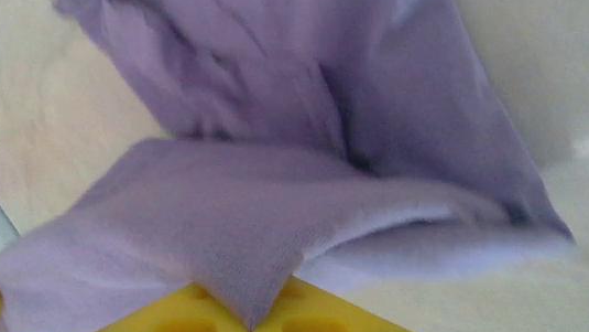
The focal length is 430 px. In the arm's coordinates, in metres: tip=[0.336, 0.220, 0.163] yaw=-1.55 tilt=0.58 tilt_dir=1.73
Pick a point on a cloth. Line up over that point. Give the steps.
Cloth: pixel (265, 2)
Spot straight below the gripper: (418, 71)
Error right in the picture ≈ -0.082 m
Error up in the picture ≈ 0.020 m
Picture right, in the arm's axes = (cos(yaw), sin(yaw)) = (cos(-1.55), sin(-1.55)) = (0.021, -1.000)
Picture up, in the arm's axes = (-sin(yaw), cos(yaw)) = (1.000, 0.021)
Move = error right * picture right + error up * picture up = -0.082 * (0.021, -1.000) + 0.020 * (1.000, 0.021) = (0.018, 0.082) m
New position = tip + move = (0.336, 0.220) + (0.018, 0.082) = (0.354, 0.302) m
Length of the move = sqrt(0.018^2 + 0.082^2) = 0.084 m
Already lined up (within 0.02 m)? 0.084 >= 0.02, so no
